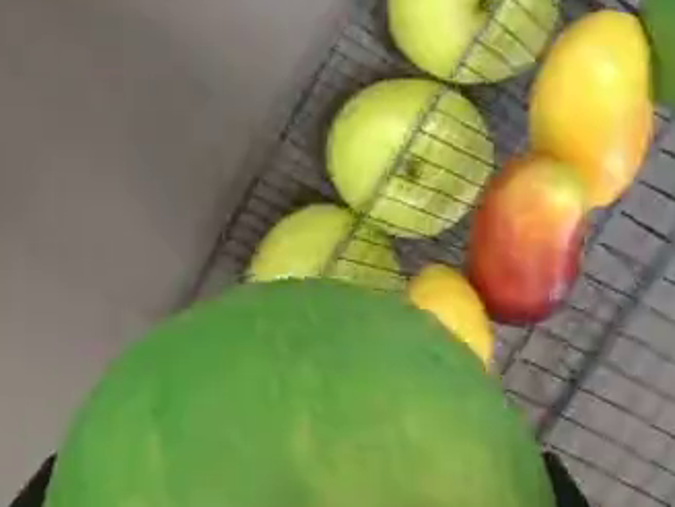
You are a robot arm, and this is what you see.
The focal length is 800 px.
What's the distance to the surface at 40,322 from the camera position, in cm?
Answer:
63.7 cm
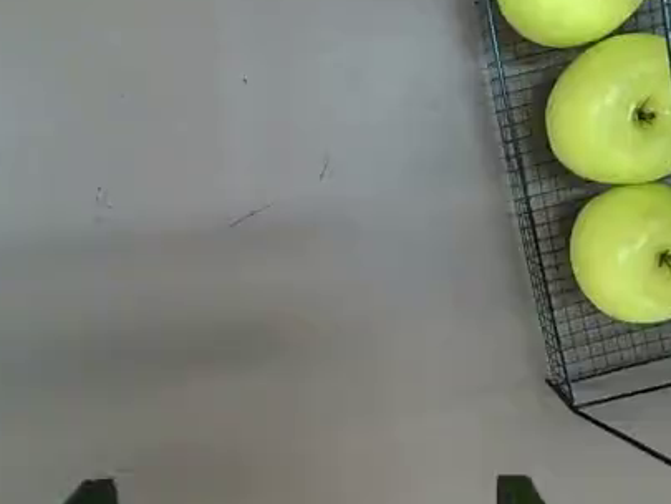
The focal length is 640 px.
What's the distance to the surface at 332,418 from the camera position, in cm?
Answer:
57.9 cm
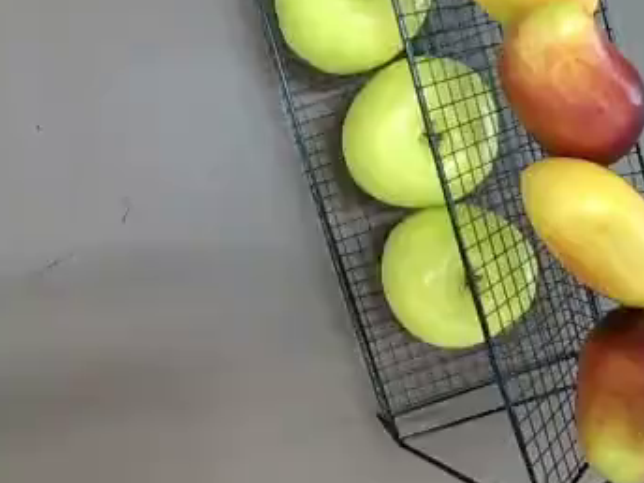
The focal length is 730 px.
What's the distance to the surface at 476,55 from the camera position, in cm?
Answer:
60.4 cm
